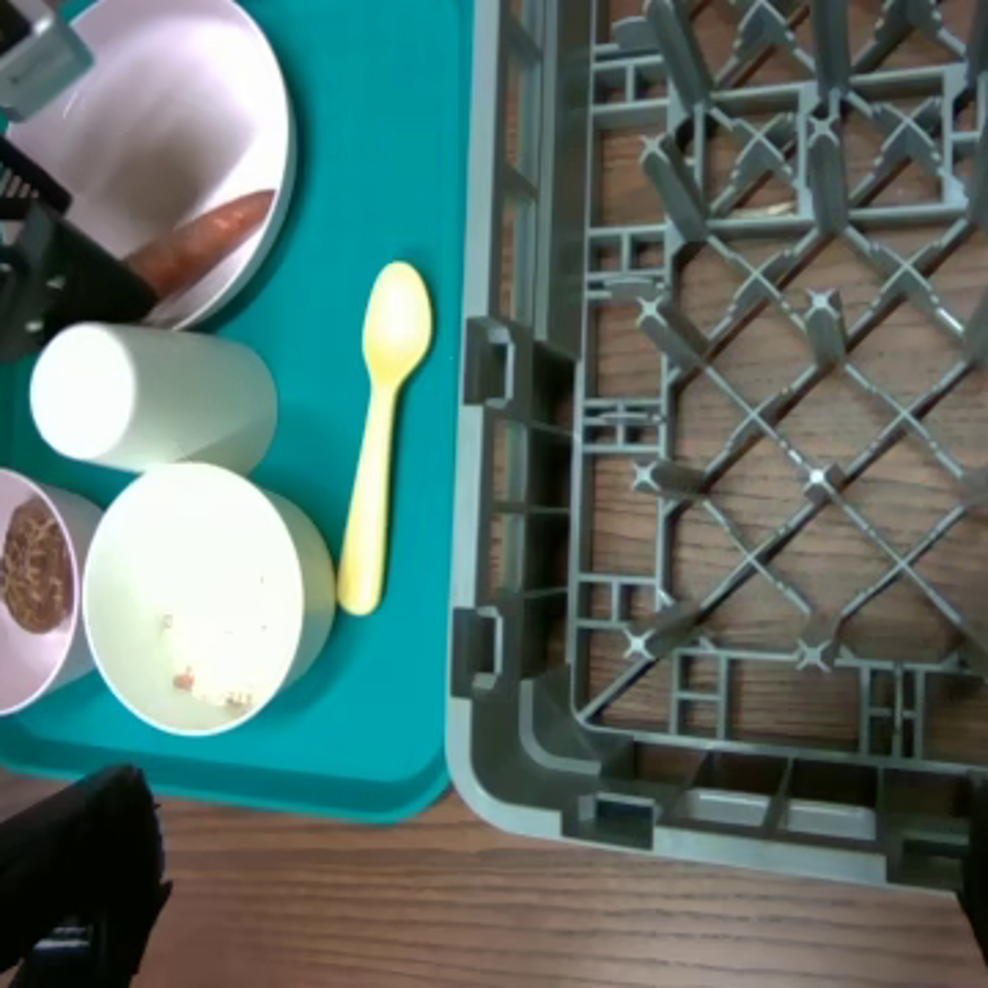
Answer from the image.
Q: width check, the cup at (149, 396) vs 1 in: is it wider
A) Yes
B) No
A: A) Yes
Q: If you measured straight from the cup at (149, 396) to the yellow spoon at (399, 314) with a ruler, what would you get?
A) 8.3 in
B) 2.3 in
C) 4.4 in
D) 1.2 in
A: C) 4.4 in
Q: the depth at the cup at (149, 396)?
A) 14.3 in
B) 25.5 in
A: A) 14.3 in
Q: Estimate the camera's range to the yellow spoon.
A) 31.1 in
B) 61.3 in
C) 15.8 in
D) 8.1 in
A: C) 15.8 in
